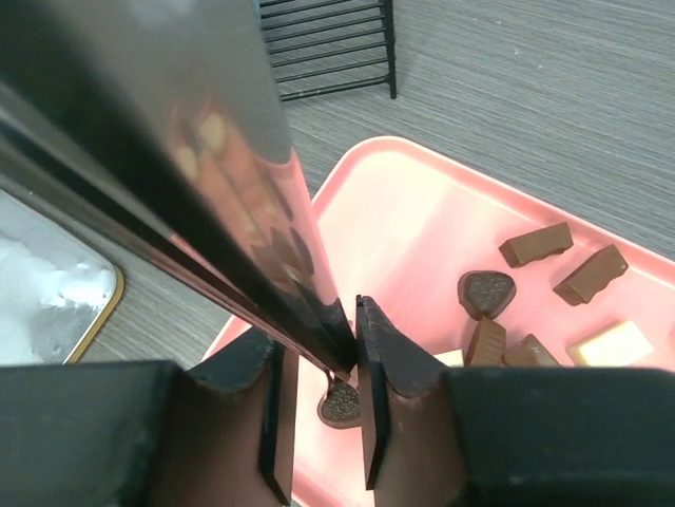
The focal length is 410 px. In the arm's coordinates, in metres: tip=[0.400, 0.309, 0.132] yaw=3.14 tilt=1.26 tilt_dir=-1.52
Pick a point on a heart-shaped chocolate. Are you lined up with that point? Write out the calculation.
Heart-shaped chocolate: pixel (340, 404)
Going straight down, the gripper lands at: (363, 348)
Offset right in the image: about -0.012 m
Offset up in the image: about -0.032 m
Image right, in the arm's axes = (cos(yaw), sin(yaw)) = (cos(3.14), sin(3.14)) = (-1.000, 0.002)
Image up, in the arm's axes = (-sin(yaw), cos(yaw)) = (-0.002, -1.000)
Move = offset right * image right + offset up * image up = -0.012 * (-1.000, 0.002) + (-0.032) * (-0.002, -1.000) = (0.012, 0.032) m
Goal = tip + move = (0.400, 0.309) + (0.012, 0.032) = (0.412, 0.341) m
Length of the move = sqrt(0.012^2 + 0.032^2) = 0.034 m
Lined up (within 0.02 m)? 0.034 >= 0.02, so no
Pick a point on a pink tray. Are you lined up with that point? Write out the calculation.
Pink tray: pixel (411, 243)
Going straight down, the gripper lands at: (363, 348)
Offset right in the image: about 0.033 m
Offset up in the image: about 0.065 m
Image right, in the arm's axes = (cos(yaw), sin(yaw)) = (cos(3.14), sin(3.14)) = (-1.000, 0.002)
Image up, in the arm's axes = (-sin(yaw), cos(yaw)) = (-0.002, -1.000)
Move = offset right * image right + offset up * image up = 0.033 * (-1.000, 0.002) + 0.065 * (-0.002, -1.000) = (-0.033, -0.065) m
Goal = tip + move = (0.400, 0.309) + (-0.033, -0.065) = (0.367, 0.244) m
Length of the move = sqrt((-0.033)^2 + (-0.065)^2) = 0.073 m
Lined up (within 0.02 m)? 0.073 >= 0.02, so no
